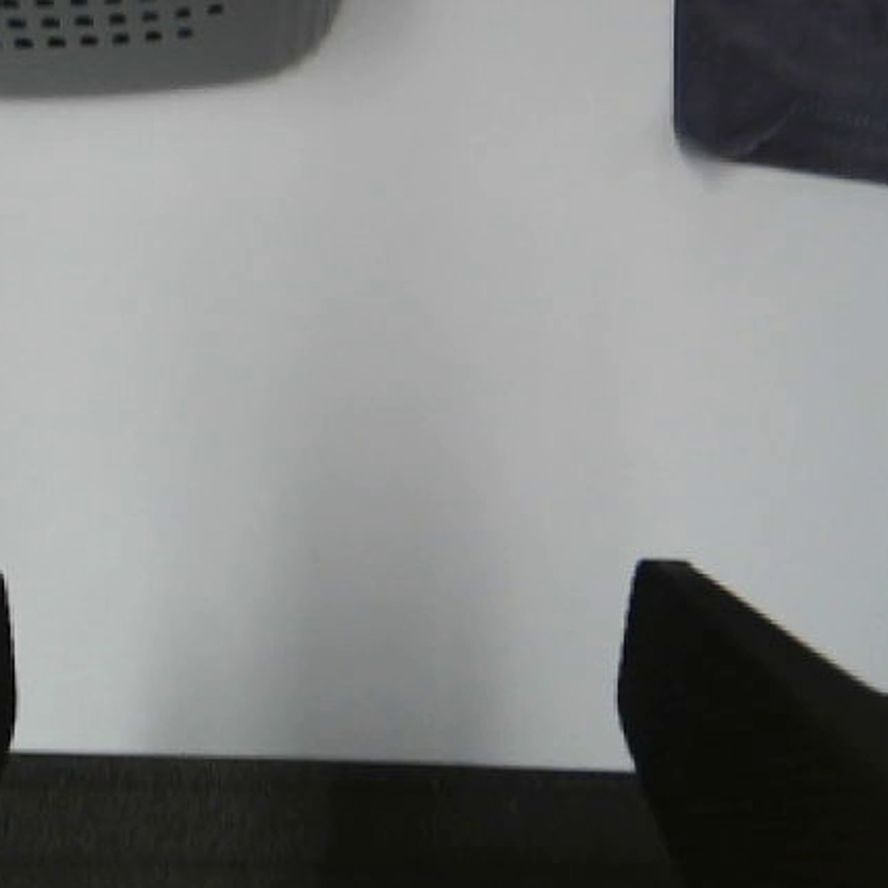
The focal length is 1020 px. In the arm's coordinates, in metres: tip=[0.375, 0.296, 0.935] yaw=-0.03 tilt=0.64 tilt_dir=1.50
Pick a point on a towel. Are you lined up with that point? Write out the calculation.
Towel: at (828, 42)
Going straight down, the gripper lands at: (274, 653)
Error right in the image: about 0.205 m
Error up in the image: about 0.228 m
Image right, in the arm's axes = (cos(yaw), sin(yaw)) = (cos(-0.03), sin(-0.03)) = (1.000, -0.030)
Image up, in the arm's axes = (-sin(yaw), cos(yaw)) = (0.030, 1.000)
Move = error right * image right + error up * image up = 0.205 * (1.000, -0.030) + 0.228 * (0.030, 1.000) = (0.212, 0.222) m
Target = tip + move = (0.375, 0.296) + (0.212, 0.222) = (0.587, 0.518) m
Length of the move = sqrt(0.212^2 + 0.222^2) = 0.307 m
Lined up (within 0.02 m)? 0.307 >= 0.02, so no
